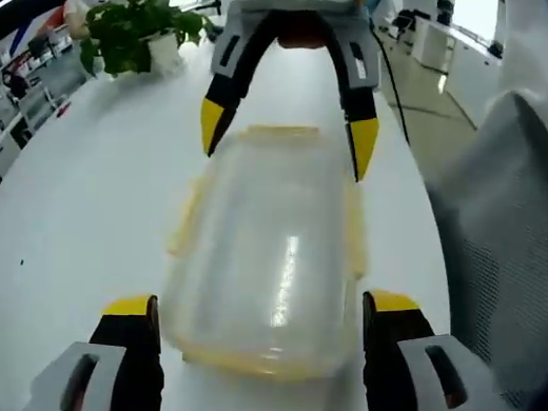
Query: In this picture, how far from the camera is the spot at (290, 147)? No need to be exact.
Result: 28 cm.
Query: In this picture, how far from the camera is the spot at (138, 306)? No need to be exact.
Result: 8 cm.
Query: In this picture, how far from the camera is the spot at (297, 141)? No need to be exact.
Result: 28 cm.
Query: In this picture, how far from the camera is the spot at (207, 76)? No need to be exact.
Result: 43 cm.
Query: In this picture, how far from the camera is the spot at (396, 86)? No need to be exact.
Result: 189 cm.
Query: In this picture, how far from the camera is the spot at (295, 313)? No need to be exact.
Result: 17 cm.
